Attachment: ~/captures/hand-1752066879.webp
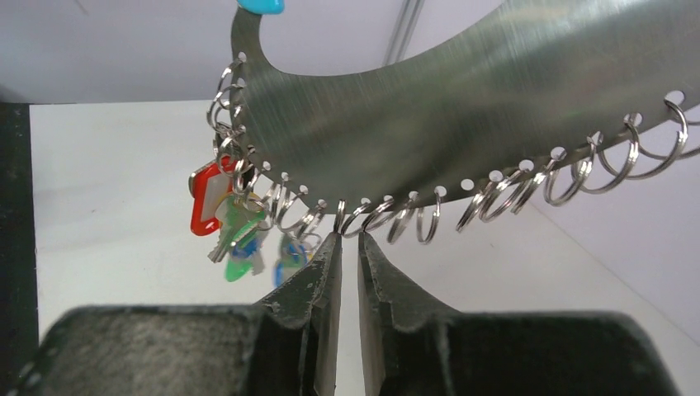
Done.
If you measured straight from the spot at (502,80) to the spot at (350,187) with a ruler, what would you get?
0.066 metres
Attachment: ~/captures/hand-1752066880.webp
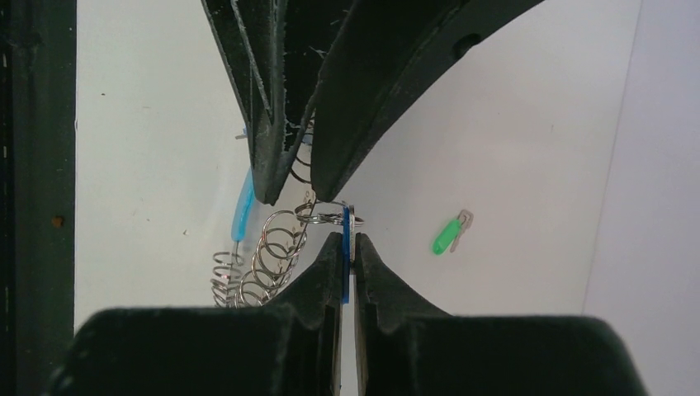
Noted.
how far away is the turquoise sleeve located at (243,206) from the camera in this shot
0.293 metres
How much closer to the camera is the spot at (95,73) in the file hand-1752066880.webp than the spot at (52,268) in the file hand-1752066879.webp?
0.098 metres
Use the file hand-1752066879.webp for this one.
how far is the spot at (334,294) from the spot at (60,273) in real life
0.360 metres
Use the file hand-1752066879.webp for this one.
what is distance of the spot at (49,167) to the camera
0.414 metres
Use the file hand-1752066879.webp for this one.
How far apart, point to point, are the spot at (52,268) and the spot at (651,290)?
0.757 metres
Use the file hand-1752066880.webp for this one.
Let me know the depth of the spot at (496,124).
0.429 metres
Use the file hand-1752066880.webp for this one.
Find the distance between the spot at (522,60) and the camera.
0.434 metres
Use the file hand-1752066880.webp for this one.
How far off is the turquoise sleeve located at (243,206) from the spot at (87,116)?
0.121 metres
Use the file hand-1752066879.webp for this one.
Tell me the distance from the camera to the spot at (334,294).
0.093 metres
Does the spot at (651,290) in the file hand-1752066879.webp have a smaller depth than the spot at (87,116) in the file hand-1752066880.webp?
no
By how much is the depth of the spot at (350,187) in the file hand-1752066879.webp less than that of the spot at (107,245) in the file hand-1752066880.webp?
0.108 metres
